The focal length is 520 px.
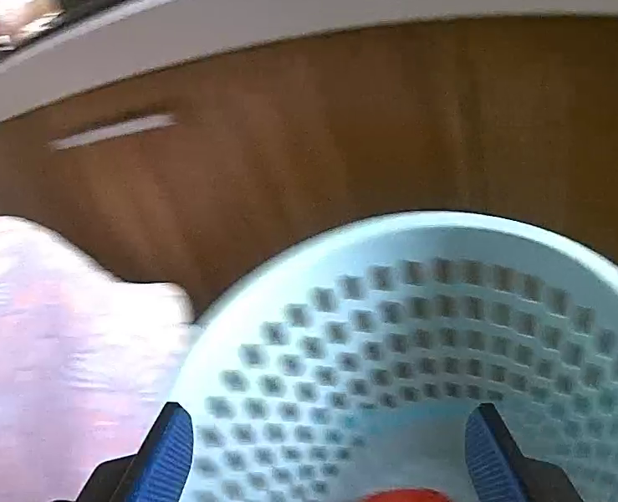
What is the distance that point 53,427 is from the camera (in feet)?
0.696

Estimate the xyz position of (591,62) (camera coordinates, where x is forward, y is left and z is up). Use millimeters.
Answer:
(274, -175, 122)

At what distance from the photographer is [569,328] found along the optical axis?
28.2 centimetres

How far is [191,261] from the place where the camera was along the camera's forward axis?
52.7cm

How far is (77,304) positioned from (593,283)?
294mm

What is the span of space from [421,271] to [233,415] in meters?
0.154

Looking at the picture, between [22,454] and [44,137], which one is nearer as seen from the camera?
[22,454]

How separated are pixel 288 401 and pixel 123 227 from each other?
284mm

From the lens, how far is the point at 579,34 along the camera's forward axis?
0.266 metres

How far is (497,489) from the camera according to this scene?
0.089 m

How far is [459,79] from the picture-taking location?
31.7 centimetres

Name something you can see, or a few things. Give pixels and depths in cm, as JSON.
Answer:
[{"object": "blue basket", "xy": [419, 282], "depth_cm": 34.3}]

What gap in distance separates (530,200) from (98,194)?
406 mm

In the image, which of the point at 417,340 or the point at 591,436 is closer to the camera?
the point at 591,436

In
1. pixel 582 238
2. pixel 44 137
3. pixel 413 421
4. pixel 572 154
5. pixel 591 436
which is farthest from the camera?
pixel 44 137

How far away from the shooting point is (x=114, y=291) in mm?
297

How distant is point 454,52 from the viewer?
0.304 metres

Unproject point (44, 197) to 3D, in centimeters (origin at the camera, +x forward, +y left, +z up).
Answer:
(53.0, 30.0, 6.5)
